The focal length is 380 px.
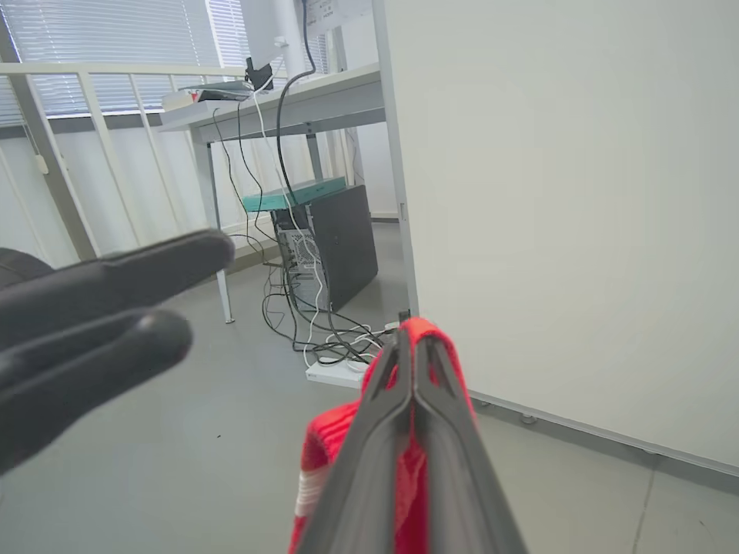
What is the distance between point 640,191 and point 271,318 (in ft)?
4.796

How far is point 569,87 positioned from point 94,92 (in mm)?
2417

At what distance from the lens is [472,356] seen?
2.656 ft

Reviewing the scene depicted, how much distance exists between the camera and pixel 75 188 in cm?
213.2

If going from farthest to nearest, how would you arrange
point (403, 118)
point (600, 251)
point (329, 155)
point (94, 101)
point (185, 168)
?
point (329, 155) → point (185, 168) → point (94, 101) → point (403, 118) → point (600, 251)

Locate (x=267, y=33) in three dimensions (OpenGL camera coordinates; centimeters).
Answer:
(-27.1, 65.4, -108.9)

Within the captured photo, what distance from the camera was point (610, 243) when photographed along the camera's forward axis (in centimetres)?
55.8

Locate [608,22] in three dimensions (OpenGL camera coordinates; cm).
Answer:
(31.2, 33.4, -48.0)

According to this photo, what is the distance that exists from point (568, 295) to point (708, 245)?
21.0 cm

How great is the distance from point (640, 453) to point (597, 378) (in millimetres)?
218

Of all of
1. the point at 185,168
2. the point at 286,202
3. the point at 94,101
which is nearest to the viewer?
the point at 286,202

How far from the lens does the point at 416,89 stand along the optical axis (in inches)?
27.23

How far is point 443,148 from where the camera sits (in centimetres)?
69.4

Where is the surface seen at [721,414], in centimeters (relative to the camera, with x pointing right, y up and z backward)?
(56.2, -21.8, -52.2)

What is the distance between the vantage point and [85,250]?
216.7 centimetres

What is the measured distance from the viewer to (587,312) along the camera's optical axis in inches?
24.11

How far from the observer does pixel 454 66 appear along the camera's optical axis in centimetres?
63.2

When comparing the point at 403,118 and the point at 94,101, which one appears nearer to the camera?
the point at 403,118

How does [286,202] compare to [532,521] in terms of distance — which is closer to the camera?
[532,521]

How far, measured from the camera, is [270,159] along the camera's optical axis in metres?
2.496

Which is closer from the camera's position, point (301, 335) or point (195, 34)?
point (301, 335)

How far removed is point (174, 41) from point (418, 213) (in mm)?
2482

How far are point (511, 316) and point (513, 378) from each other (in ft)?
0.487
